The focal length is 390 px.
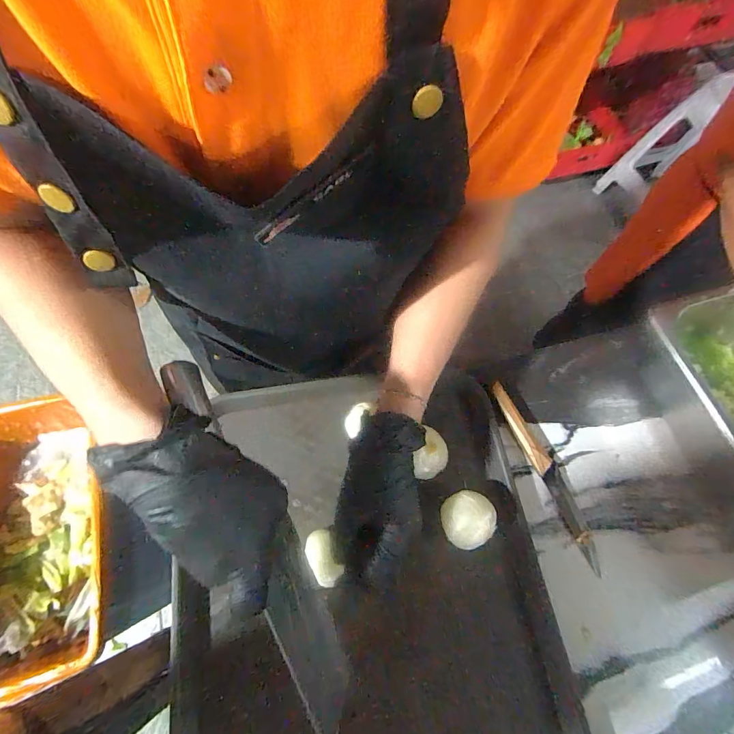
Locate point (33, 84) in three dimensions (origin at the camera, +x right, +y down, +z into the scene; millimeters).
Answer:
(-131, -111, 151)

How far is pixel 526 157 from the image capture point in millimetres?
275

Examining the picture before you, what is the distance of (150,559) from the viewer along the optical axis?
0.76m

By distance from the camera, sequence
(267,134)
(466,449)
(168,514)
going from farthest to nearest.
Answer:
(466,449) → (168,514) → (267,134)

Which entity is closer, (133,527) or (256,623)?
(256,623)

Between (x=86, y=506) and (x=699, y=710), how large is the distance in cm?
92.3

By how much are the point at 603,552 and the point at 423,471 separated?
0.21m

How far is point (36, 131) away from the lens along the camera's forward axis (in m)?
0.17

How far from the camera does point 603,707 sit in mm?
352

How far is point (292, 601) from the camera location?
0.38 meters

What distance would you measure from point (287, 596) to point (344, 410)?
19.6 centimetres

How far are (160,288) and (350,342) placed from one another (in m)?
0.17

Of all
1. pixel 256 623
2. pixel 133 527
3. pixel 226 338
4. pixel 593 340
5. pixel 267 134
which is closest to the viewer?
pixel 267 134

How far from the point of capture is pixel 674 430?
455 millimetres

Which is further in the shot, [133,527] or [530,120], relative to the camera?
[133,527]

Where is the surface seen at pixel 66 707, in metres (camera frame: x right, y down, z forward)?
(-0.458, 0.518, 0.587)

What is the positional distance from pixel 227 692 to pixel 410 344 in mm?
347

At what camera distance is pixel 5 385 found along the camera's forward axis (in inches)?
54.40

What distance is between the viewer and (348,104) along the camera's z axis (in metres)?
0.18

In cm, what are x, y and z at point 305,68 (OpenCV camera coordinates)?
(-2.6, -12.5, 16.2)

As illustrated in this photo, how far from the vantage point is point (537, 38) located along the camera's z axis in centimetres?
19.3

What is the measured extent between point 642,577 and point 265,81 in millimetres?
525

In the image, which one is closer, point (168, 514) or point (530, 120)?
point (168, 514)
